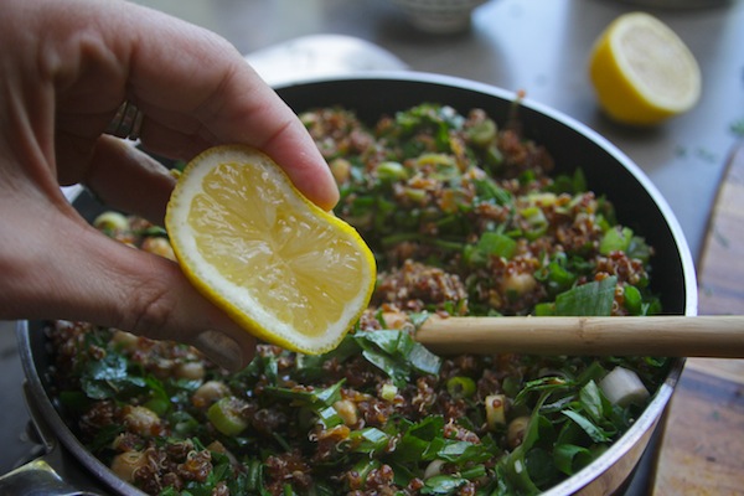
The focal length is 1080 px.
The squeezed lemon half at column 268, row 249 is less than 200 millimeters from camera, true? (Y/N) N
Point column 532, row 393 is less than 400 millimeters from camera, true? (Y/N) Y
Point column 516, row 402 is less than 460 millimeters from camera, true? (Y/N) Y
Point column 394, row 341 is less than 100 millimeters from camera, true? (Y/N) N
